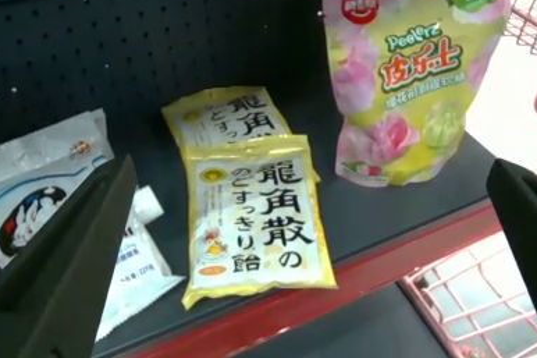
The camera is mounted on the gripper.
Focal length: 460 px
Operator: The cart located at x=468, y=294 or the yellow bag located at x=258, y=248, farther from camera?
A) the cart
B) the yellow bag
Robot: A
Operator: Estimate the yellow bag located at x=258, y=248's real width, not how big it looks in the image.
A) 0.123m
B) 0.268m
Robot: A
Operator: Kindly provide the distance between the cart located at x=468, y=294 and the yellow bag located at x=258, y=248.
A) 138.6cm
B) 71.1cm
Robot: B
